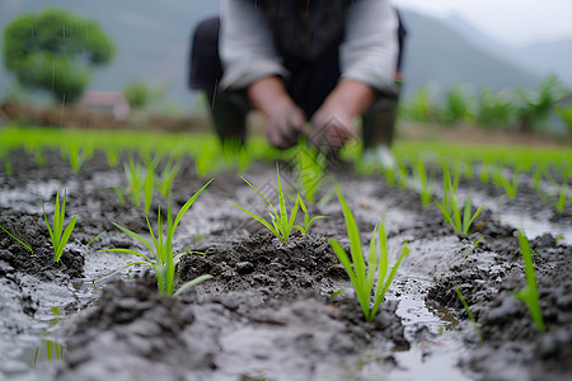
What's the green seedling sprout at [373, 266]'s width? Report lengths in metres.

~0.08 m

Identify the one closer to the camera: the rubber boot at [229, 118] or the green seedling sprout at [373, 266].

The green seedling sprout

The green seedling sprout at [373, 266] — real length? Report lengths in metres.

~0.16 m

